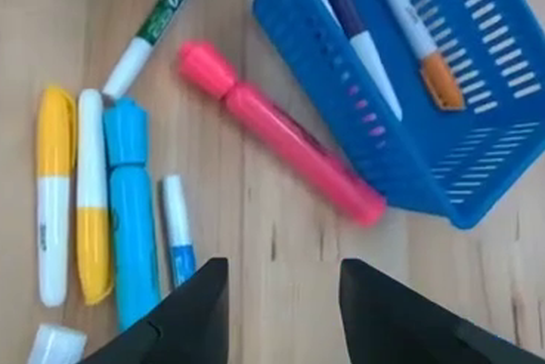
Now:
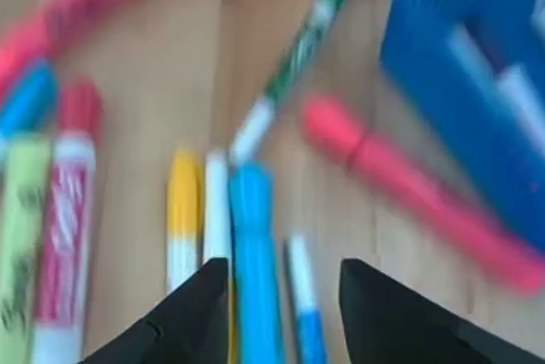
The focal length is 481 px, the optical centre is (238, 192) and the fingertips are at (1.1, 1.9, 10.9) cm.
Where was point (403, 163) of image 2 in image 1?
[272, 109]
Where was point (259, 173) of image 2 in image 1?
[135, 112]
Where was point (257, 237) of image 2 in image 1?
[133, 175]
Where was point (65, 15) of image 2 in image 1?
out of view
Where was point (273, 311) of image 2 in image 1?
[149, 245]
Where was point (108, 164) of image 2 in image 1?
out of view
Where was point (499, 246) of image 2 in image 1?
[349, 187]
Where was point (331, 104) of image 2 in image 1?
[205, 47]
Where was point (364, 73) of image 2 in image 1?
[236, 20]
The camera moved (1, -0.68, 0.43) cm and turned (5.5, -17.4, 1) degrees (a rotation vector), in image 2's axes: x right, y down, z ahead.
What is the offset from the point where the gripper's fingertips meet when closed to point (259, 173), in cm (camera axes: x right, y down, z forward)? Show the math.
In image 1: (135, 112)
Lens distortion: small
With the camera's turn undone = (135, 112) rotated by (-5.5, 17.4, -1) degrees = (282, 161)
Disparity in x = 282 - 259 = 23 px
Pixels from centre = 282 - 238 = 44 px
Depth = (focal length * move right - pixels from centre * move ahead) / disparity = (481 * 1 - 44 * 0.43) / 23 = (481 - 18.92) / 23 = 462.08 / 23 = 20.1 cm
Right of the camera = (x - centre x) * depth / focal length = (259 - 238) * 20.1 / 481 = 0.9 cm
Down from the camera = (y - centre y) * depth / focal length = (173 - 192) * 20.1 / 481 = -0.8 cm
Offset = (right, down, depth) - fingertips = (0.9, -0.8, 20.1) - (1.1, 1.9, 10.9) = (-0.2, -2.7, 9.2) cm
Would the fingertips close on that exact spot? no
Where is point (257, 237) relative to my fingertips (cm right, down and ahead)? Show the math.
In image 1: (133, 175)
Lens distortion: small
With the camera's turn undone = (133, 175) rotated by (-5.5, 17.4, -1) degrees = (281, 222)
Disparity in x = 281 - 257 = 24 px
Pixels from centre = 281 - 238 = 43 px
Depth = (focal length * move right - pixels from centre * move ahead) / disparity = (481 * 1 - 43 * 0.43) / 24 = (481 - 18.49) / 24 = 462.51 / 24 = 19.3 cm
Right of the camera = (x - centre x) * depth / focal length = (257 - 238) * 19.3 / 481 = 0.8 cm
Down from the camera = (y - centre y) * depth / focal length = (237 - 192) * 19.3 / 481 = 1.8 cm
Offset = (right, down, depth) - fingertips = (0.8, 1.8, 19.3) - (1.1, 1.9, 10.9) = (-0.3, -0.1, 8.4) cm
Would the fingertips close on that exact spot? no
